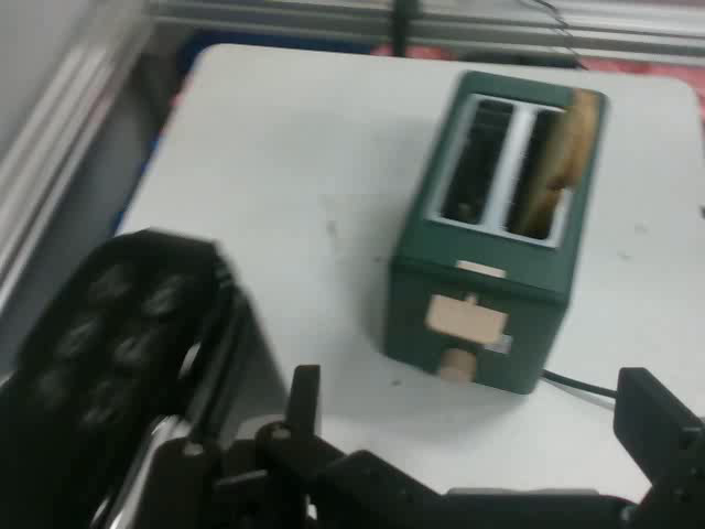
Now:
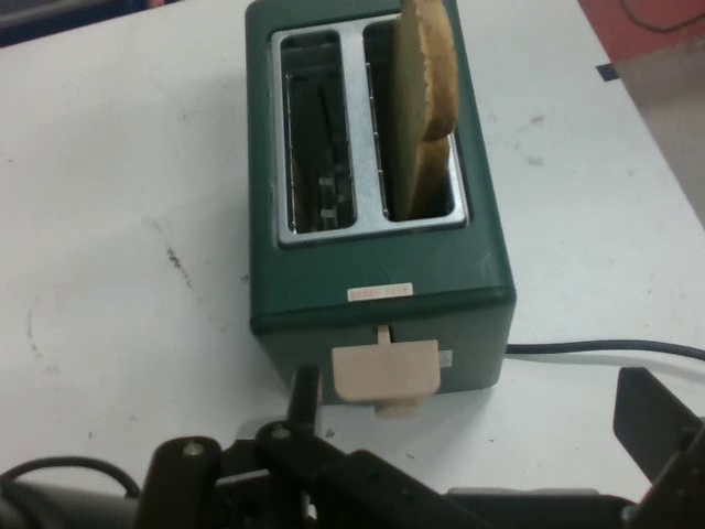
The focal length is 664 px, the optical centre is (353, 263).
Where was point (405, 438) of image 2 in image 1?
[451, 408]
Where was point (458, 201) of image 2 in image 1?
[556, 235]
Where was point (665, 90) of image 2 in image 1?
out of view
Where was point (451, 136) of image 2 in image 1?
[566, 192]
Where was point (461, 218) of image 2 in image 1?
[552, 246]
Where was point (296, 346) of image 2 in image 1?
[410, 288]
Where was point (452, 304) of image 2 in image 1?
[524, 294]
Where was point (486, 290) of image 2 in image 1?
[551, 292]
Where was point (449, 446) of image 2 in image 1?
[481, 426]
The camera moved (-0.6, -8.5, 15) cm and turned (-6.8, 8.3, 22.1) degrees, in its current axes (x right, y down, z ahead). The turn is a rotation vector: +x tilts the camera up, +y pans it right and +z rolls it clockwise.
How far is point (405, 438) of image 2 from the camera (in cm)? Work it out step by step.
In image 1: (451, 408)
Lens distortion: small
With the camera's turn undone = (451, 408) rotated by (6.8, -8.3, -22.1) degrees = (387, 300)
Parallax in y = 300 - 438 = -138 px
Pixels from centre = 300 - 263 = 37 px
Depth = (focal length · move down - pixels from centre · move ahead) / parallax = (664 · (-8.5) - 37 · 15) / (-138) = (-5644 - 555) / (-138) = -6199 / (-138) = 44.9 cm
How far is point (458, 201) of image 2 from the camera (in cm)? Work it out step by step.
In image 1: (556, 235)
Lens distortion: small
With the camera's turn undone = (556, 235) rotated by (6.8, -8.3, -22.1) degrees = (420, 103)
Parallax in y = 103 - 201 = -98 px
Pixels from centre = 103 - 263 = -160 px
Depth = (focal length · move down - pixels from centre · move ahead) / parallax = (664 · (-8.5) - (-160) · 15) / (-98) = (-5644 - (-2400)) / (-98) = -3244 / (-98) = 33.1 cm
